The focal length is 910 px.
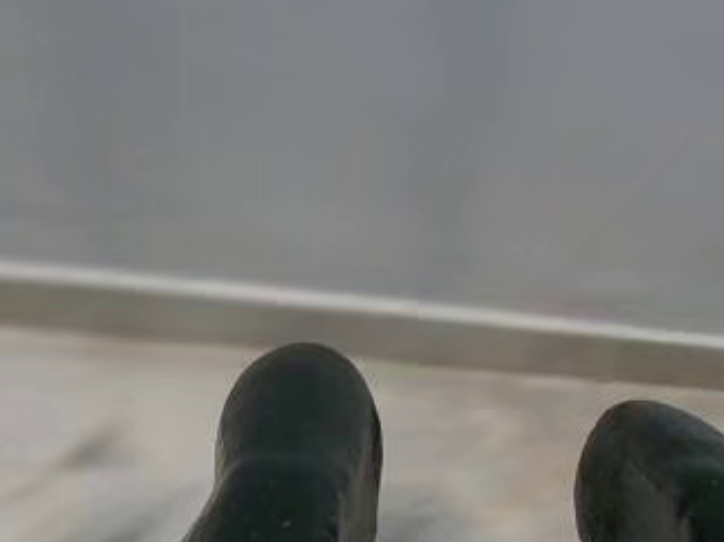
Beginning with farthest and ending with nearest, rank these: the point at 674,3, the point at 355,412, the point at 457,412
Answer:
the point at 457,412
the point at 674,3
the point at 355,412

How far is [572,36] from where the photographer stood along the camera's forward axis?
79.8 centimetres

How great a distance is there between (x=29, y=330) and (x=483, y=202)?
1.604 feet

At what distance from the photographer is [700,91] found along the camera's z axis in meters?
0.822

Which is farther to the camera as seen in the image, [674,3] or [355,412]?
[674,3]

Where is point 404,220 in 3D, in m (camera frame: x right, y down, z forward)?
(0.042, -0.048, 0.903)

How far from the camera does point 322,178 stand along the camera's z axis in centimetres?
86.6

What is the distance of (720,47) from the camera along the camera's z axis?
2.621 ft

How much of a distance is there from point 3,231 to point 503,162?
48.1cm

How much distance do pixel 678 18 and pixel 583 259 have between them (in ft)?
0.868

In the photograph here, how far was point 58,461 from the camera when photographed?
864 mm

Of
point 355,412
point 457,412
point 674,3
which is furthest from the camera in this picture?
point 457,412

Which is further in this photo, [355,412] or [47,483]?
[47,483]

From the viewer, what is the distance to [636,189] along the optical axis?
0.886 meters

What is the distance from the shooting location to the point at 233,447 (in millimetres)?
81

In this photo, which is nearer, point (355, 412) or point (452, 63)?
point (355, 412)

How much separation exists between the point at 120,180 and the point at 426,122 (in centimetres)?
28.6

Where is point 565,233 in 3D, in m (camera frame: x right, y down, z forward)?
(0.209, -0.037, 0.922)

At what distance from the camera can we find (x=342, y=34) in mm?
798

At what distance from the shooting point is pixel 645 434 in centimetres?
8.6

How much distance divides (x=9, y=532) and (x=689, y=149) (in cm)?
72.8

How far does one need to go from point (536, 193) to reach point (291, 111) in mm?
249

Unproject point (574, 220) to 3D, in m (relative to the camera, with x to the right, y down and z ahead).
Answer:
(0.215, -0.050, 0.912)
